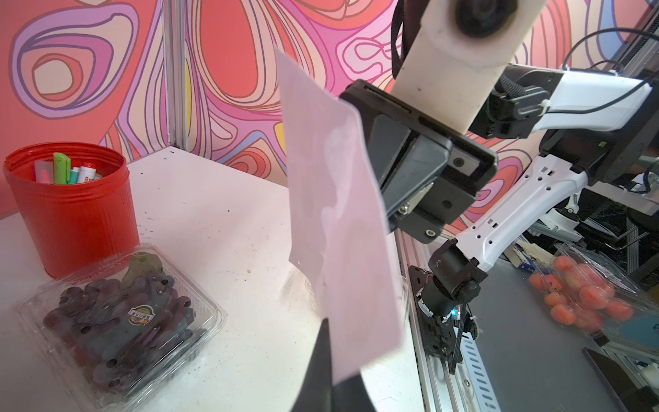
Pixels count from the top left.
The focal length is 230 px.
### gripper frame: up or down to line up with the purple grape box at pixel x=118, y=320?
down

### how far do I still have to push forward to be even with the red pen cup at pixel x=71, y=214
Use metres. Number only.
0.183

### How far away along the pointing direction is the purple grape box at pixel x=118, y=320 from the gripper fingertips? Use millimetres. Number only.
106

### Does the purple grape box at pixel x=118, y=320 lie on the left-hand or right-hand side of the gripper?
left

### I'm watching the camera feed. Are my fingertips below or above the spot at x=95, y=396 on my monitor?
above

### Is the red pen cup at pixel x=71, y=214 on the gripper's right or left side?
left

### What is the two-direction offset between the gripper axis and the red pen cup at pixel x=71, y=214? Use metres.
0.318 to the left; 0.052 down

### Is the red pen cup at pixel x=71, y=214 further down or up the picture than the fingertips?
up

